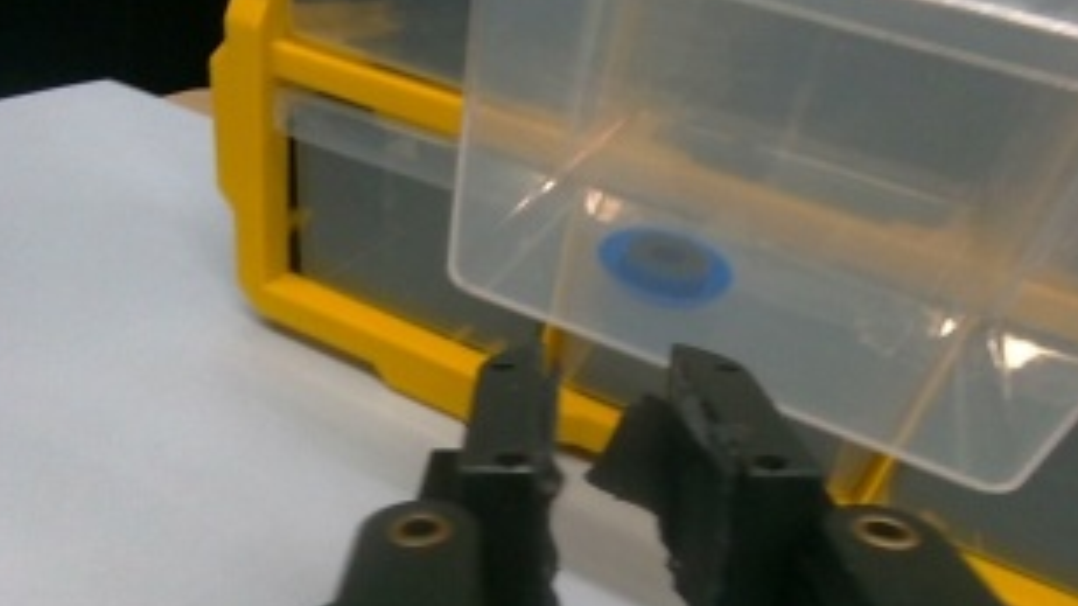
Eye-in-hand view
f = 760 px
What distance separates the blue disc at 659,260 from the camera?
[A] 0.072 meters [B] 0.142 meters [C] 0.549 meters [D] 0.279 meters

B

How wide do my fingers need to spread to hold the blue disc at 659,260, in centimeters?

1.3 centimeters

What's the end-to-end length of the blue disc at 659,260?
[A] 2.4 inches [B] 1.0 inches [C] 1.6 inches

B

